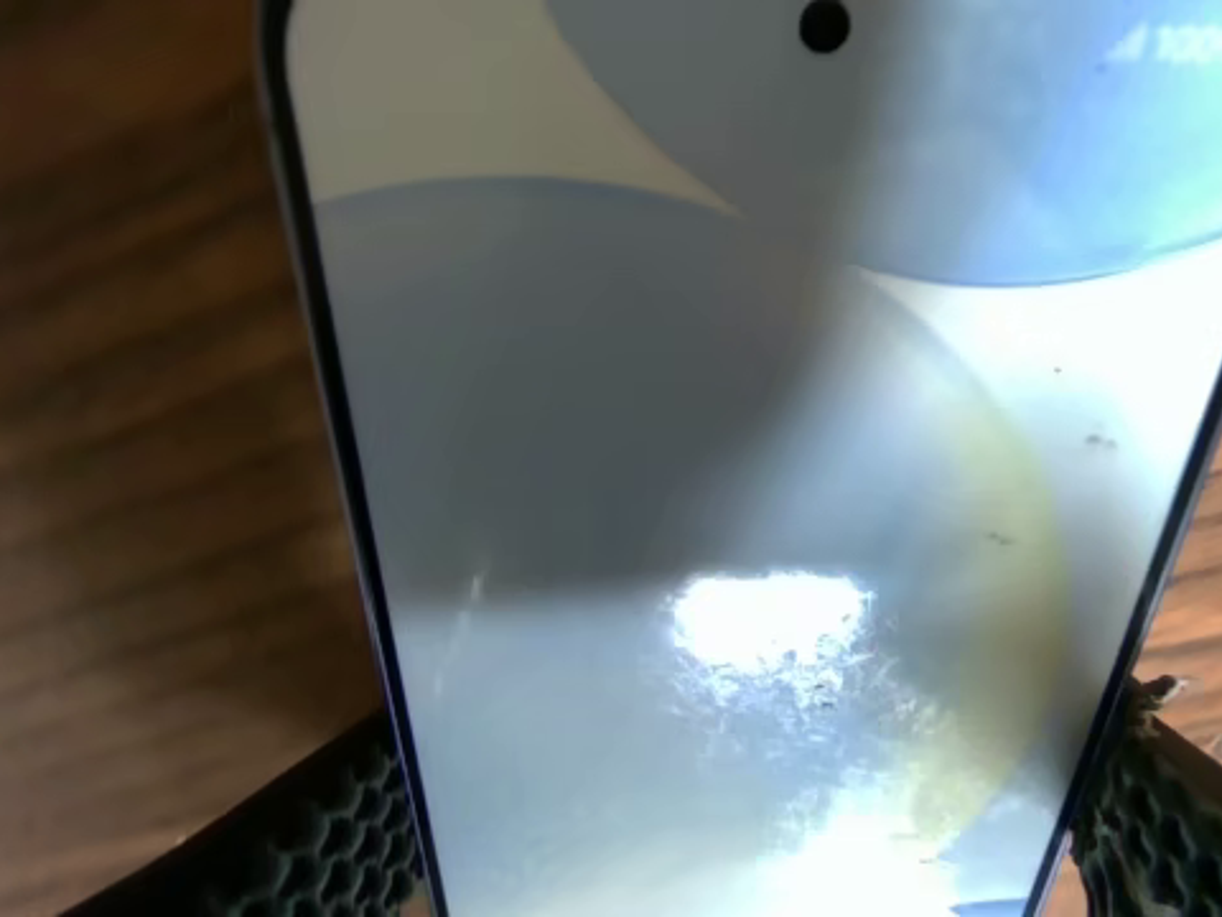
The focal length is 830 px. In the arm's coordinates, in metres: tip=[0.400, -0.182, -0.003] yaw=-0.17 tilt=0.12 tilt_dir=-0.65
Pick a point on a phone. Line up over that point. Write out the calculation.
Phone: at (793, 271)
Where the gripper would land: (709, 753)
Gap right in the picture ≈ 0.005 m
Gap up in the picture ≈ 0.058 m
Picture right, in the arm's axes = (cos(yaw), sin(yaw)) = (cos(-0.17), sin(-0.17)) = (0.986, -0.169)
Picture up, in the arm's axes = (-sin(yaw), cos(yaw)) = (0.169, 0.986)
Move = gap right · picture right + gap up · picture up = 0.005 · (0.986, -0.169) + 0.058 · (0.169, 0.986) = (0.015, 0.056) m
Target = tip + move = (0.400, -0.182) + (0.015, 0.056) = (0.415, -0.126) m
Distance to move = √(0.015² + 0.056²) = 0.058 m
Already lined up (within 0.02 m)? 0.058 ≥ 0.02, so no
